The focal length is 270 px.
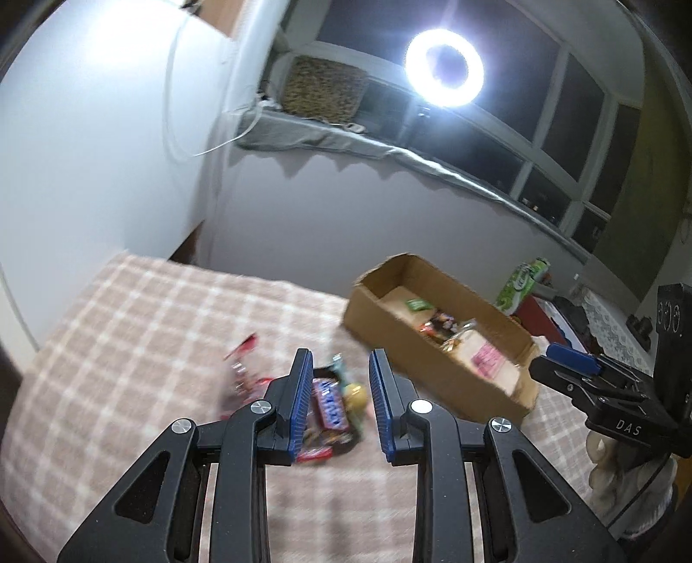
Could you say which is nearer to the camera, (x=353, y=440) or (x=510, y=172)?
(x=353, y=440)

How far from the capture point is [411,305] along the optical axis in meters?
0.389

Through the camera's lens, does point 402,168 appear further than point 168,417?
Yes

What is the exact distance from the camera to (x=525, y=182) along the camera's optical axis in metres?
1.383

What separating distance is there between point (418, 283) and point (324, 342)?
0.201 meters

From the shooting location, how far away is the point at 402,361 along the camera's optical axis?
28.8 centimetres

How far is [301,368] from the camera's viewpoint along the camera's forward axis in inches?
3.97

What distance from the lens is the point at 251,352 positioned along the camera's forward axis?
0.255m

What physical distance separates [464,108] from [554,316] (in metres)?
1.180

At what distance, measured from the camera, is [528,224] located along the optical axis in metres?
0.766

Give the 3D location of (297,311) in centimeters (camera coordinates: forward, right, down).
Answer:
(32.5, -5.3, 2.8)

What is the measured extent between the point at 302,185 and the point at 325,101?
2.420ft

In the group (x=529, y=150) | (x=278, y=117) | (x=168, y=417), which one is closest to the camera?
(x=168, y=417)

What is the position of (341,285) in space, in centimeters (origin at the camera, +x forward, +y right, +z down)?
(86.6, 0.0, -1.0)

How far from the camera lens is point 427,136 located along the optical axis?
4.102ft

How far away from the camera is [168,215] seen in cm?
46.3

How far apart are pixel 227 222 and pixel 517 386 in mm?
788

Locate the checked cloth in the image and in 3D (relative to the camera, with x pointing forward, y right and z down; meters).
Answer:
(143,329), at (0.224, -0.210, 0.044)
